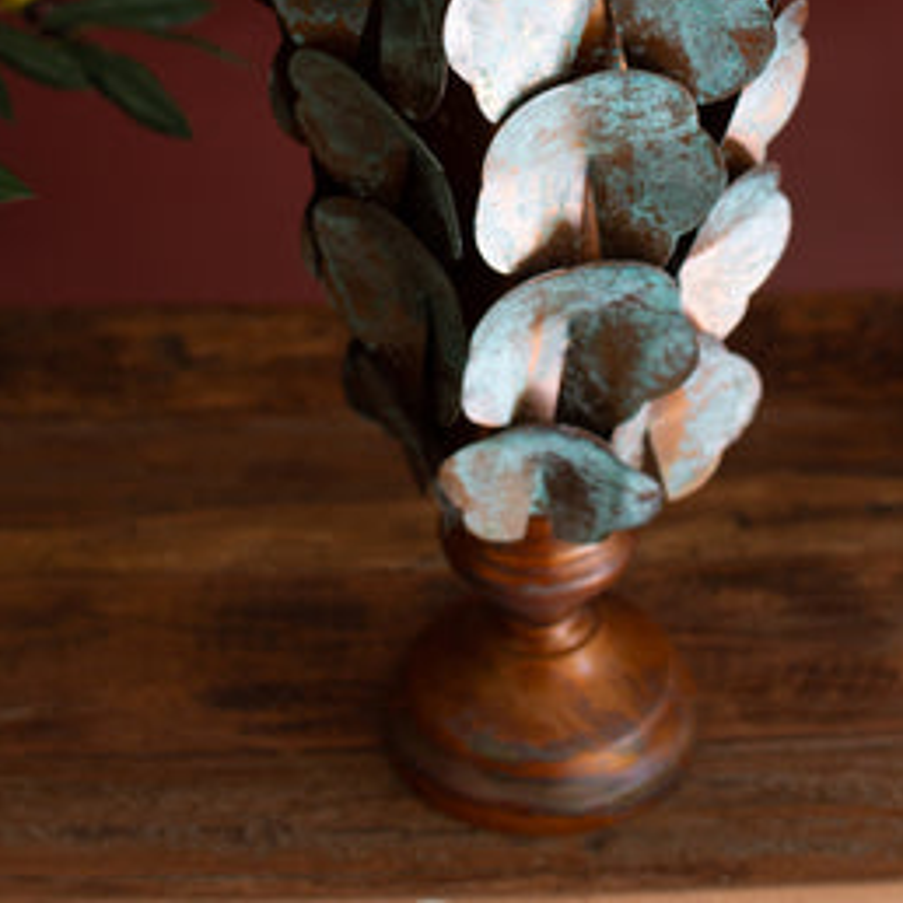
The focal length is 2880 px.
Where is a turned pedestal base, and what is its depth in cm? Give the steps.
Position in the image: (540, 691)
Edges: (533, 526), (547, 831)
Size in the image = sqrt((547 - 533)^2 + (831 - 526)^2) = 305 px
True size: about 8.4 cm
Distance = focal length * true size / size in the image = 2880 * 8.4 / 305 = 79.3 cm
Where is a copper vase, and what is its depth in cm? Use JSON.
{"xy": [537, 134], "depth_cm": 69.3}
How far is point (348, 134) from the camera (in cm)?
72.2
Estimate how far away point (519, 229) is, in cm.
70.4
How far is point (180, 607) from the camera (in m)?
0.867
